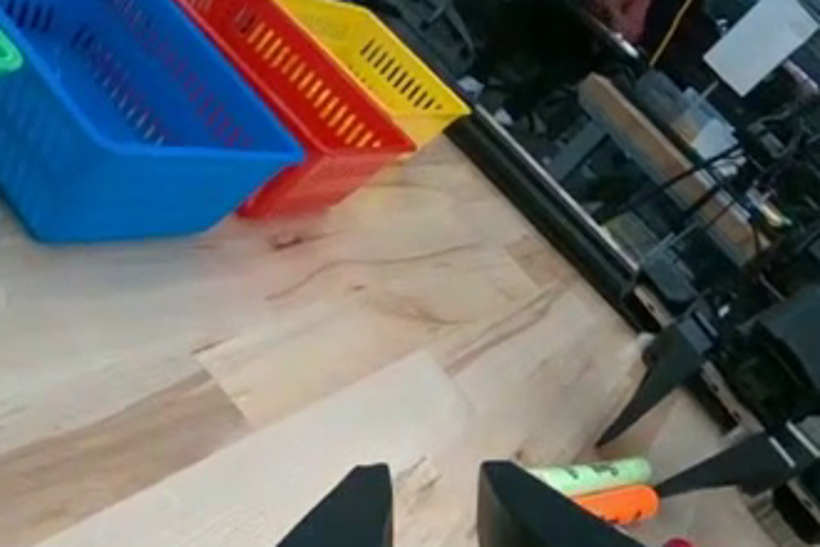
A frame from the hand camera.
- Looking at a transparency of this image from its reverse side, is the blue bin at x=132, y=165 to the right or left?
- Right
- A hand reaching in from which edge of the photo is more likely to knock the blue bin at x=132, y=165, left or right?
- Left
